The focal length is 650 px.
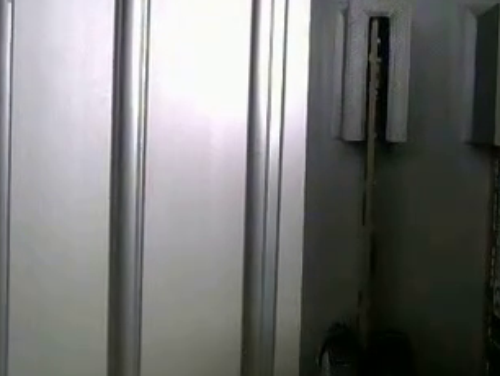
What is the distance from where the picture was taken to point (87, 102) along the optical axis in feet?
0.622

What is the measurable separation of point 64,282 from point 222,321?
48 millimetres

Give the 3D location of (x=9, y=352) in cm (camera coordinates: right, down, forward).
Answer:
(-7.1, 4.8, 19.8)

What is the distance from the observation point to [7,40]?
0.627ft

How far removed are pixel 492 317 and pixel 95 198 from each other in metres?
0.117

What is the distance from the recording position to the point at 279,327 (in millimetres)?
190

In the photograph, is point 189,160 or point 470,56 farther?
point 189,160

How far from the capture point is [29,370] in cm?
19.8

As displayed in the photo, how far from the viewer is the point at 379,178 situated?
0.174 metres

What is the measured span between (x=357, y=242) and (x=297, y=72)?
51mm

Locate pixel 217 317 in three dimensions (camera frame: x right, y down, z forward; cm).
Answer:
(-0.9, 3.8, 19.3)

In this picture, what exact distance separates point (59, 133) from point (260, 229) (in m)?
0.065

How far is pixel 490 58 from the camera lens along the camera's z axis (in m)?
0.155

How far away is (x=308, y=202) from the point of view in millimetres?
177

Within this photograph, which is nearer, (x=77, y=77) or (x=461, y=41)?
(x=461, y=41)

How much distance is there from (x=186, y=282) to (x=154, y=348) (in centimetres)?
2.2

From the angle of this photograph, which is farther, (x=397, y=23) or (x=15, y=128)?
(x=15, y=128)

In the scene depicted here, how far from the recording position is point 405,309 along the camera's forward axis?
0.177 metres

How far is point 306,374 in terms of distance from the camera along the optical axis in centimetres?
18.3

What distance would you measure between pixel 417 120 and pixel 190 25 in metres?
0.070

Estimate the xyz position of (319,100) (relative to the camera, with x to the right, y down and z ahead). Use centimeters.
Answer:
(1.9, -2.4, 17.6)
